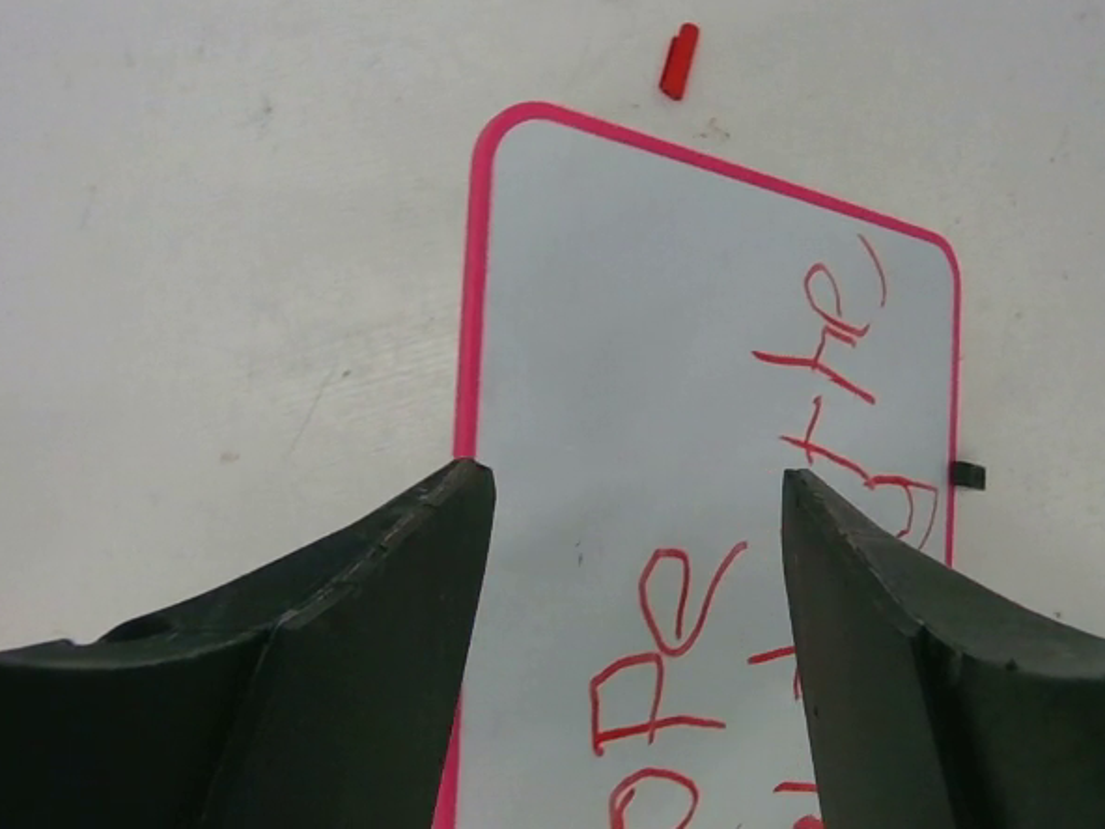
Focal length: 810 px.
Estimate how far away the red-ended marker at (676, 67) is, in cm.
46.9
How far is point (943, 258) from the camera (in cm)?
41.6
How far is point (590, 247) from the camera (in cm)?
28.0
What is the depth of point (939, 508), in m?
0.415
